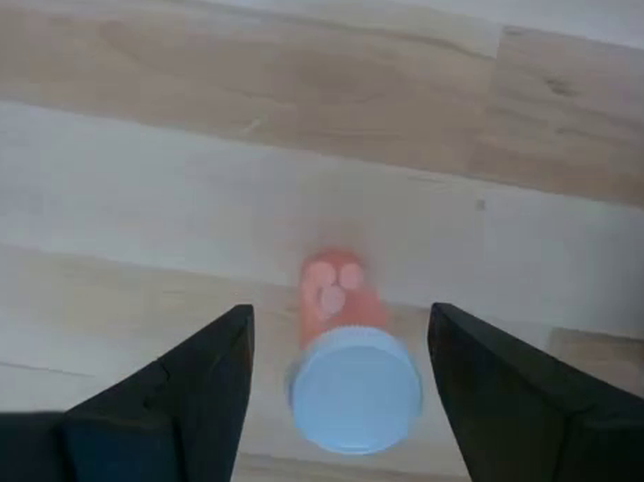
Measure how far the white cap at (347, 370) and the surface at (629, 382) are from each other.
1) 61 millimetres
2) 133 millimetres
2) 133 millimetres
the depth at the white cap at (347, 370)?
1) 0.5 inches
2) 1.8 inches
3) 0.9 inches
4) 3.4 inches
4) 3.4 inches
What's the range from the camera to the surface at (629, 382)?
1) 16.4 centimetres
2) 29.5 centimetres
1) 16.4 centimetres
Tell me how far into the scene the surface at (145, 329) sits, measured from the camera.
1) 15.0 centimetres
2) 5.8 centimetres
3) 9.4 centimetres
1) 15.0 centimetres
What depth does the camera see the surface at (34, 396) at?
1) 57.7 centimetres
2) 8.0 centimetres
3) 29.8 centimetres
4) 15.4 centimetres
4) 15.4 centimetres
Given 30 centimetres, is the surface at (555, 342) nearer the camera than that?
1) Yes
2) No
1) Yes
